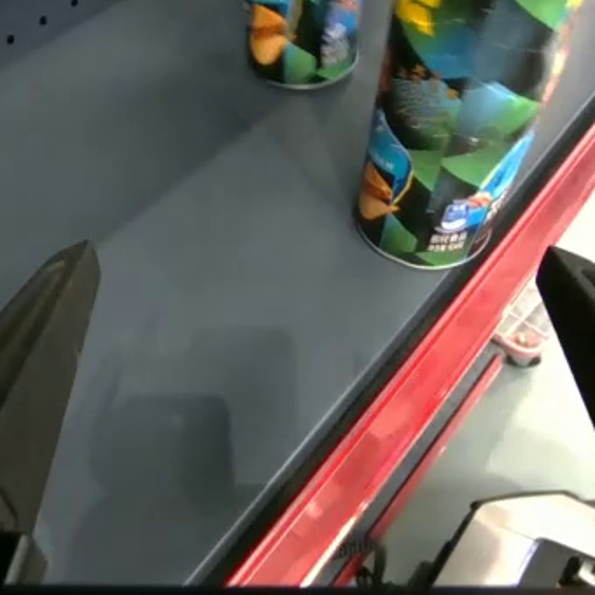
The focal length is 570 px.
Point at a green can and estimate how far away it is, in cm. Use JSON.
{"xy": [473, 67], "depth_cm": 18.2}
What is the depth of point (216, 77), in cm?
34.9
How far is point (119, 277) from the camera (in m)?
0.271
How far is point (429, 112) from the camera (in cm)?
20.1
